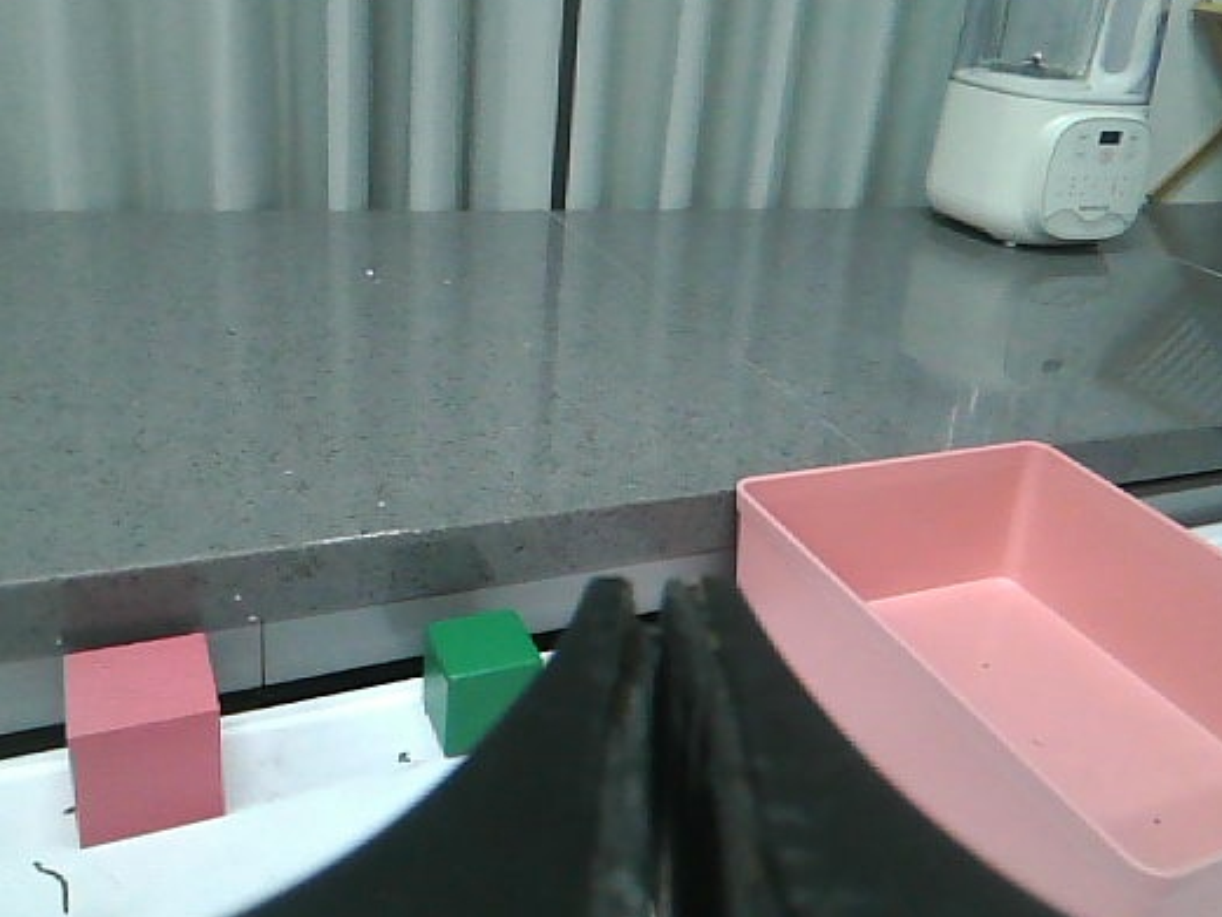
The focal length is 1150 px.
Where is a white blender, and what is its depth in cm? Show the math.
Position in the image: (1040, 146)
Opposite edges: (957, 49), (1152, 77)
Apparent size = √((1152 − 957)² + (77 − 49)²) = 197 px
Physical size ≈ 21.6 cm
Distance from the camera = focal length × physical size ÷ apparent size = 1150 × 21.6 ÷ 197 = 126.1 cm
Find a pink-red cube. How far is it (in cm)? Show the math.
Position in the image: (139, 700)
Opposite edges: (133, 646), (156, 829)
Apparent size = √((156 − 133)² + (829 − 646)²) = 184 px
Physical size ≈ 8.2 cm
Distance from the camera = focal length × physical size ÷ apparent size = 1150 × 8.2 ÷ 184 = 51.2 cm
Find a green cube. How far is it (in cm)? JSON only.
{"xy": [481, 662], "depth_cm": 56.8}
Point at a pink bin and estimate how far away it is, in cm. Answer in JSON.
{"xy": [1124, 716], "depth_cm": 66.4}
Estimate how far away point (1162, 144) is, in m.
1.64
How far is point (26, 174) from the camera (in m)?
1.03
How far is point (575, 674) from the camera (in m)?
0.10
